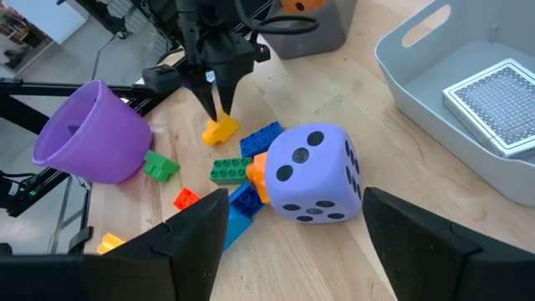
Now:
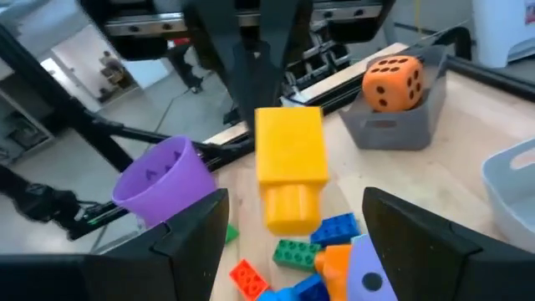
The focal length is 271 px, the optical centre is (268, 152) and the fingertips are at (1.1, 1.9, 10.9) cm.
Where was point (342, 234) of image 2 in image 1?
[268, 142]
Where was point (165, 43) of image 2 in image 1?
out of view
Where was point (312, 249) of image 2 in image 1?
[243, 162]
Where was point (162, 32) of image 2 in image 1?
out of view
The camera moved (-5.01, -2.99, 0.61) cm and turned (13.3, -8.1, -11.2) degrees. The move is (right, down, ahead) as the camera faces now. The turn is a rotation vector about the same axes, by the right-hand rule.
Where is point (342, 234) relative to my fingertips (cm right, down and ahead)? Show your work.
Same point in image 1: (268, 142)
Lens distortion: small
Without the rotation = (268, 142) rotated by (-13.3, 8.1, 11.2) degrees = (303, 210)
Disparity in x = 303 − 342 = -39 px
Pixels from centre = 303 − 268 = 35 px
Depth = (focal length × move right − pixels from centre × move ahead) / disparity = (271 × (-5.01) − 35 × 0.61) / (-39) = (-1357.71 − 21.35) / (-39) = -1379.06 / (-39) = 35.4 cm
Right of the camera = (x − centre x) × depth / focal length = (342 − 268) × 35.4 / 271 = 9.7 cm
Down from the camera = (y − centre y) × depth / focal length = (234 − 152) × 35.4 / 271 = 10.7 cm
From the fingertips = (right, down, depth) − fingertips = (9.7, 10.7, 35.4) − (1.1, 1.9, 10.9) = (8.6, 8.8, 24.5) cm
Between the fingers? no
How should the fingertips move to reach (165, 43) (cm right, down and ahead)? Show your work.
Same point in image 1: out of view, so can't triangulate
Depth by eye ≈ 19.1 cm
Right of the camera = (x − centre x) × depth / focal length = (165 − 268) × 19.1 / 271 = -7.3 cm
Down from the camera = (y − centre y) × depth / focal length = (43 − 152) × 19.1 / 271 = -7.7 cm
From the fingertips = (right, down, depth) − fingertips = (-7.3, -7.7, 19.1) − (1.1, 1.9, 10.9) = (-8.4, -9.6, 8.2) cm
Between the fingers? no
